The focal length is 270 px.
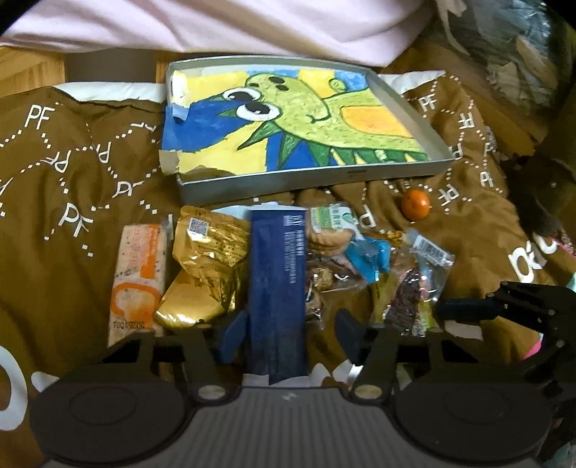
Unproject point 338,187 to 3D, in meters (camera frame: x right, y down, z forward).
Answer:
(0.050, -0.066, 0.274)

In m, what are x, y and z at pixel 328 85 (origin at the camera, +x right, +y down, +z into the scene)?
(0.062, -0.271, 0.378)

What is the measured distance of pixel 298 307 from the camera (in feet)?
0.550

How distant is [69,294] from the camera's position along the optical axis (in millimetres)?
138

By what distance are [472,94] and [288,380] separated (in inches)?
24.76

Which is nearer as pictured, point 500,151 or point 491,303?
point 491,303

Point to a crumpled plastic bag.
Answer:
(511, 46)

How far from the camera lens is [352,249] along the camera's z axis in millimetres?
226

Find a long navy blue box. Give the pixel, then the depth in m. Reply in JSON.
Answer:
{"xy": [279, 273], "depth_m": 0.178}

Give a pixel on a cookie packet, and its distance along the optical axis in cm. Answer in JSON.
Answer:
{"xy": [329, 234], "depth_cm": 21.1}

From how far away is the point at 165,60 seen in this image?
0.918 ft

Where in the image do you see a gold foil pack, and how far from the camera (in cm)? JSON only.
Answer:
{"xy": [205, 262], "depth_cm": 16.7}

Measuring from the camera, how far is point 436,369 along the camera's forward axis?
62 mm

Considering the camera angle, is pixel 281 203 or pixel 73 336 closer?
pixel 73 336

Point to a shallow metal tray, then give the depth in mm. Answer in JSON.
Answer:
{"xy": [288, 181], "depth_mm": 236}

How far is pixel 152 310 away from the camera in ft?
0.438

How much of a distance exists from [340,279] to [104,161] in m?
0.269

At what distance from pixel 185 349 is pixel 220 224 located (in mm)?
118

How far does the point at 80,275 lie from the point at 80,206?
67 mm

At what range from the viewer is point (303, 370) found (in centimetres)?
14.6

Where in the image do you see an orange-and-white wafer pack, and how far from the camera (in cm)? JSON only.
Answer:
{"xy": [138, 277], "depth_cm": 14.5}

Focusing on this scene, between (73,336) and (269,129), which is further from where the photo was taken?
(269,129)

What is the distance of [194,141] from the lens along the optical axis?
0.249 metres
